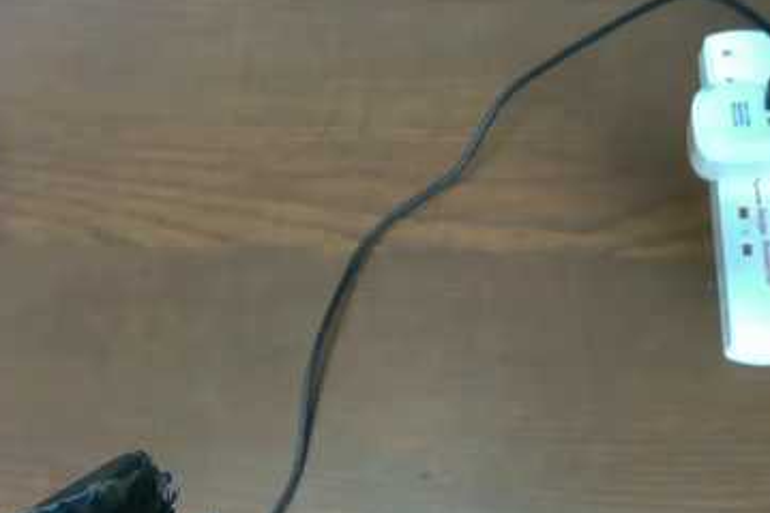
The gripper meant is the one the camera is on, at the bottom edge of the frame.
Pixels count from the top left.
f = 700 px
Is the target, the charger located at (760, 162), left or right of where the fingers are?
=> right
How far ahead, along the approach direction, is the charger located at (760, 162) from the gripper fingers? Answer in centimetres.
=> 28.9
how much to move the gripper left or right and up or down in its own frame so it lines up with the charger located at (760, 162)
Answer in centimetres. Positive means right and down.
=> (14.5, 4.9)
